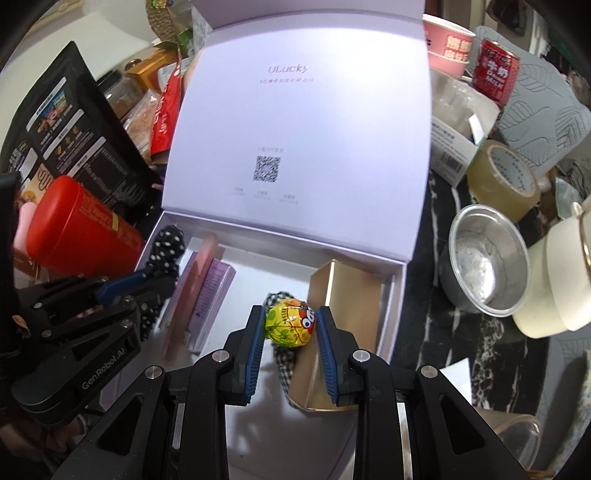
> what is distance between point (x=359, y=285) and point (x=328, y=290)
(Unit: cm)
~2.4 centimetres
> the camera and point (x=328, y=290) more than 6.5 centimetres apart? True or false?
true
> Point (x=253, y=195) or point (x=171, y=301): which one is nearer the camera?
Should be point (x=253, y=195).
